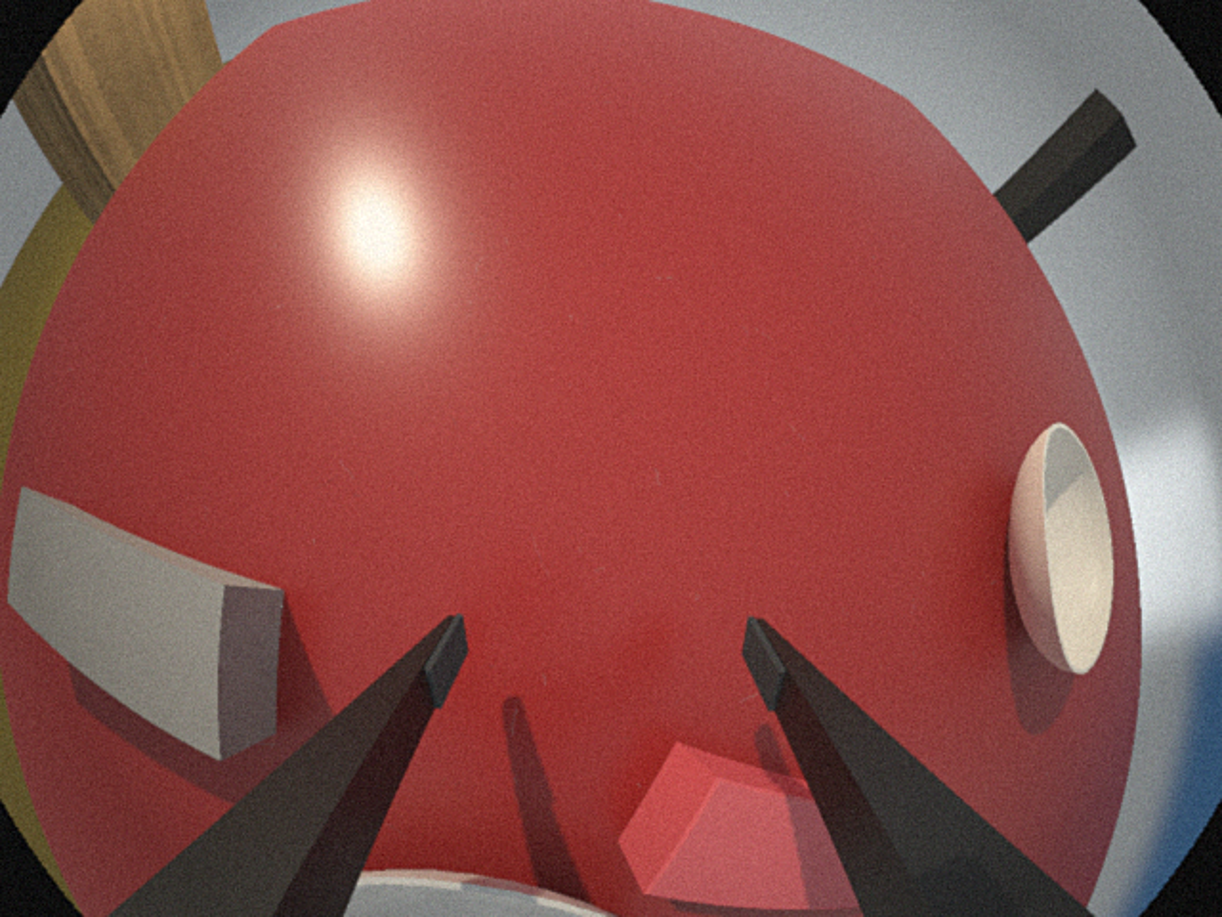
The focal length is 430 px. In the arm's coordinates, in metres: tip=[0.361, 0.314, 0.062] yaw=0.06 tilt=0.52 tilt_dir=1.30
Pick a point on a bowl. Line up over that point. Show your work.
Bowl: at (1066, 549)
Spot straight below the gripper: (589, 631)
Gap right in the image ≈ 0.369 m
Gap up in the image ≈ 0.008 m
Image right, in the arm's axes = (cos(yaw), sin(yaw)) = (cos(0.06), sin(0.06)) = (0.998, 0.060)
Image up, in the arm's axes = (-sin(yaw), cos(yaw)) = (-0.060, 0.998)
Move = gap right * image right + gap up * image up = 0.369 * (0.998, 0.060) + 0.008 * (-0.060, 0.998) = (0.368, 0.030) m
Target = tip + move = (0.361, 0.314) + (0.368, 0.030) = (0.729, 0.344) m
Distance to move = sqrt(0.368^2 + 0.030^2) = 0.369 m
Lined up before moving (within 0.02 m)? 0.369 >= 0.02, so no
